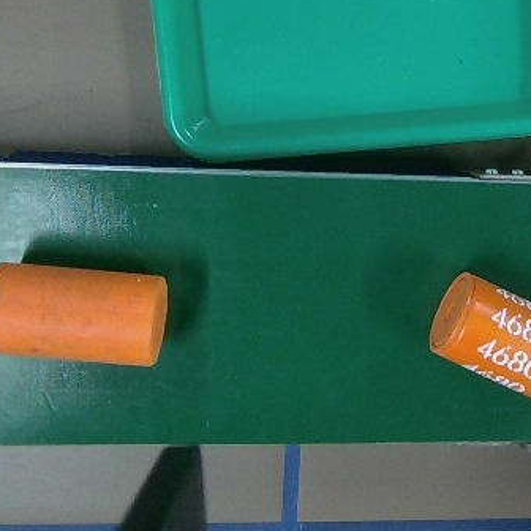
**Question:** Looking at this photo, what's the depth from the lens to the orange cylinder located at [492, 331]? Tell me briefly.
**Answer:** Close to 384 millimetres.

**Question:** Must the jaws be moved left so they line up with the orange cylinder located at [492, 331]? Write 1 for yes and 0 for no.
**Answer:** 0

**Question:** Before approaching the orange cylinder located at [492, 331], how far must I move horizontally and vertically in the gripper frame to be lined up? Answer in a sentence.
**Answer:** Move the gripper 53 millimetres right and 39 millimetres down.

